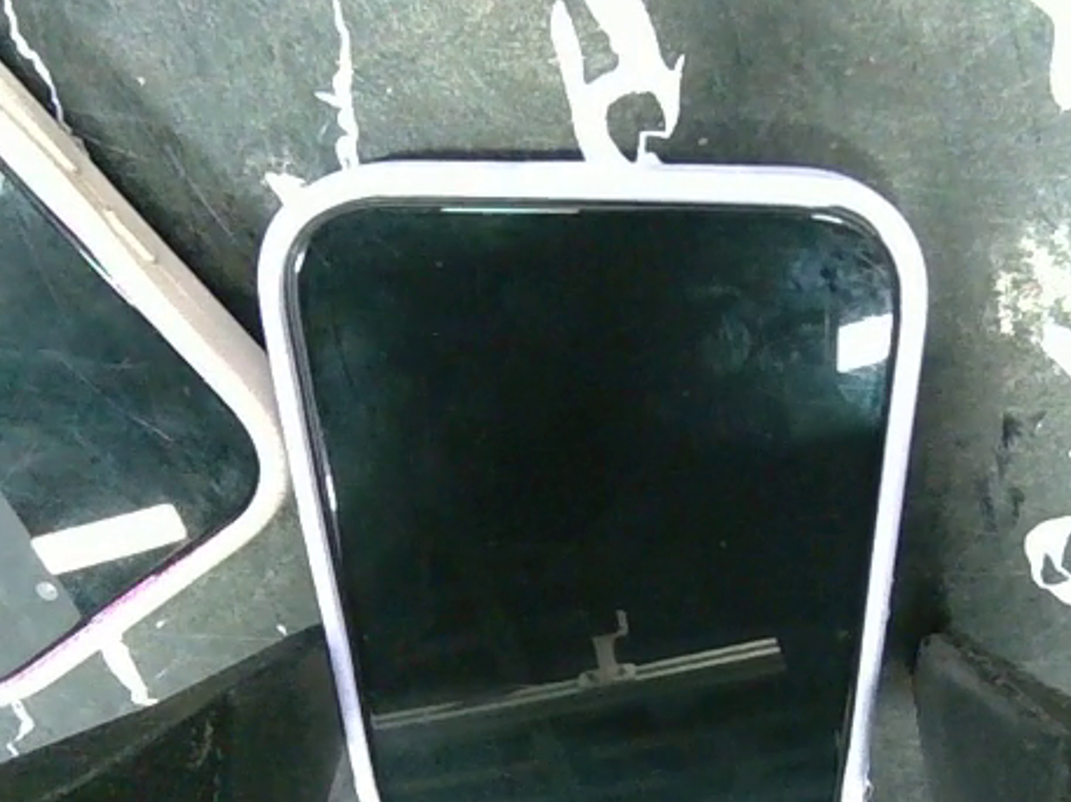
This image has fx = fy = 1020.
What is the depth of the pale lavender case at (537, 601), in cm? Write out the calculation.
Physical span ≈ 7.5 cm
Opposite edges: (318, 596), (889, 611)
Span in the image = √((889 − 318)² + (611 − 596)²) = 571 px
Depth = focal length × physical span / span in the image = 1020 × 7.5 / 571 = 13.4 cm
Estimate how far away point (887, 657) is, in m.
0.153
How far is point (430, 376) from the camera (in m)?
0.119
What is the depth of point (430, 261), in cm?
11.3
